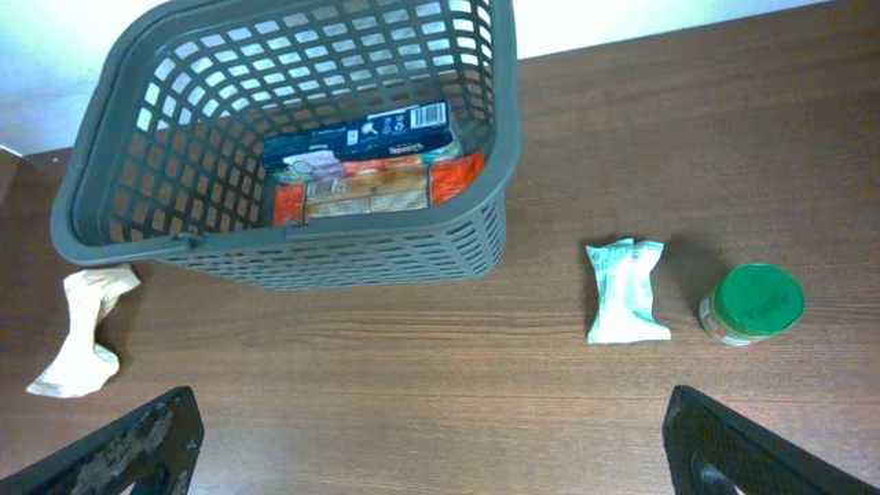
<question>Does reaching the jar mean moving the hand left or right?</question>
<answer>Right.</answer>
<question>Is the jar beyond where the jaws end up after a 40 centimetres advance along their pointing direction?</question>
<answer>No.</answer>
